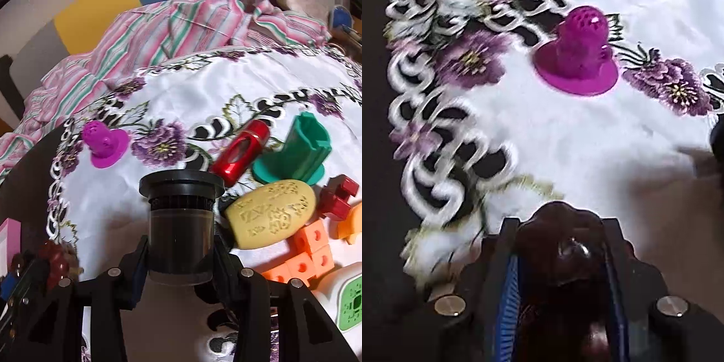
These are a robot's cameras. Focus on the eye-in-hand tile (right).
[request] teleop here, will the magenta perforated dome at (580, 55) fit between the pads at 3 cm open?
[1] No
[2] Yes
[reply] 1
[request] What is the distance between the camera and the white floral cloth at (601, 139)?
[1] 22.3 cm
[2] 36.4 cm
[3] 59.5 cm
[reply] 1
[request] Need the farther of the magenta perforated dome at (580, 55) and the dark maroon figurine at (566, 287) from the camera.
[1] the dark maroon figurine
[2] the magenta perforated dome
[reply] 2
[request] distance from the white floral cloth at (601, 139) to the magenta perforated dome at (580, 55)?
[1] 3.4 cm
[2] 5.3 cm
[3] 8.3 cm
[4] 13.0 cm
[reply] 2
